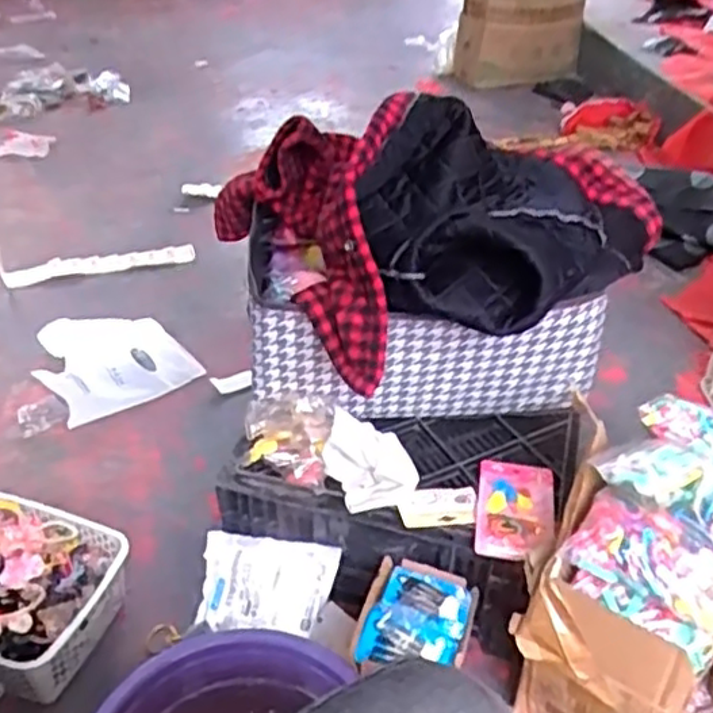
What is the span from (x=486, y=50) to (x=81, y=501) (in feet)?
6.353

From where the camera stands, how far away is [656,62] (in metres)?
2.235

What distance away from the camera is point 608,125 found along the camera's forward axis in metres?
2.170

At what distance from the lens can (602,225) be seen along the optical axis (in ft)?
2.791

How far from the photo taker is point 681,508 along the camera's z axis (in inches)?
27.36

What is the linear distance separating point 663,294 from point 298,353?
968 millimetres

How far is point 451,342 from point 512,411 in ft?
0.533

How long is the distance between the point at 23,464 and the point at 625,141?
5.744ft

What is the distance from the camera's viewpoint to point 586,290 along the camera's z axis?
84.1cm

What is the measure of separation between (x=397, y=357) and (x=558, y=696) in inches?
14.64

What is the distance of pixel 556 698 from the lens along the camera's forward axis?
75.8 cm

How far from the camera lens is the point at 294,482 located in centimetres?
86.5

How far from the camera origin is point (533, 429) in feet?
3.222

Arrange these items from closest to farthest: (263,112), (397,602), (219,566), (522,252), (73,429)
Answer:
(522,252) → (397,602) → (219,566) → (73,429) → (263,112)

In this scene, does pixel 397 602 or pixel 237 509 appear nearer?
pixel 397 602

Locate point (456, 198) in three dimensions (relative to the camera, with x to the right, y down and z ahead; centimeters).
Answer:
(10.6, -16.7, 82.7)

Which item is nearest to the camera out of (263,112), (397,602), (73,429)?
(397,602)

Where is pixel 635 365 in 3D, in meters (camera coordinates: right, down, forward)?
(0.471, 0.016, 1.340)

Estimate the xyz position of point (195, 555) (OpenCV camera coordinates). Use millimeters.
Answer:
(-225, 278, 1090)

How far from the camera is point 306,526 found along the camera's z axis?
904 millimetres

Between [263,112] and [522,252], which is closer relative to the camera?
[522,252]

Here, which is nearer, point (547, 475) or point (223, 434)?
point (547, 475)

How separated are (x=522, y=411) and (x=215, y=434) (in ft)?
1.675
